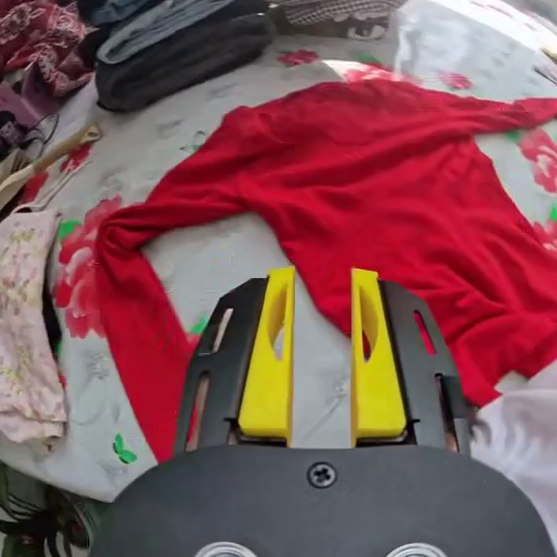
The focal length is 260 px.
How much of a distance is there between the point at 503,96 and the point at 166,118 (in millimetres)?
668

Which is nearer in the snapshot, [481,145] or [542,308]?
[542,308]

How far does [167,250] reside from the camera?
1.024 feet

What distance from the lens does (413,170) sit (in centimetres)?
28.8

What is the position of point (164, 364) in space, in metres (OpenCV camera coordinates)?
(-0.126, 0.092, 0.267)

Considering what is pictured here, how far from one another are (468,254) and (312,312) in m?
0.193

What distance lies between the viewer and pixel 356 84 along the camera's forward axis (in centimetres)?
35.2

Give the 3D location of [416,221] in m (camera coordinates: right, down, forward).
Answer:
(0.157, -0.067, 0.270)

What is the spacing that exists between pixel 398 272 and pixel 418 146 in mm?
190

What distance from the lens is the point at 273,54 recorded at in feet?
1.414

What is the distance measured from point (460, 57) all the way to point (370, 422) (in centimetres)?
74.9

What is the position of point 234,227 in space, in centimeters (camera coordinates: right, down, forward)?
(-5.3, -6.0, 30.9)

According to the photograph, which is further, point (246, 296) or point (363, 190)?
point (363, 190)

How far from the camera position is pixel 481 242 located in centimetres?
24.9

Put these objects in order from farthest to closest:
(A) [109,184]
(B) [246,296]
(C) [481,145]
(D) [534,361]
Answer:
1. (A) [109,184]
2. (C) [481,145]
3. (D) [534,361]
4. (B) [246,296]

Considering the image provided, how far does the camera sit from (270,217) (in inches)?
11.64

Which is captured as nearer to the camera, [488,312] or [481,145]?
[488,312]

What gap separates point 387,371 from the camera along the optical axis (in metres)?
0.071

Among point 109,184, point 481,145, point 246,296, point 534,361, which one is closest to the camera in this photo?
point 246,296

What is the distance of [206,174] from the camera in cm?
32.4

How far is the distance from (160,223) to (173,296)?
0.090m

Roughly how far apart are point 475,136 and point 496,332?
0.311 metres

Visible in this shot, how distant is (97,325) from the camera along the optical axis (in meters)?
0.300
